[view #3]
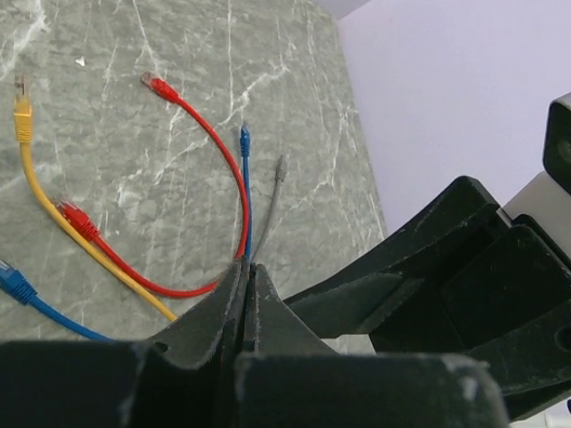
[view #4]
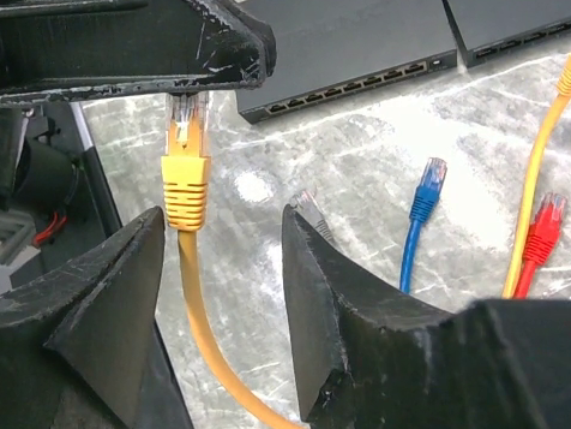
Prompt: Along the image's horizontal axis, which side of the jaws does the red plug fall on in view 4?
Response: Right

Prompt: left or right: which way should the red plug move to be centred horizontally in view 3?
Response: Right

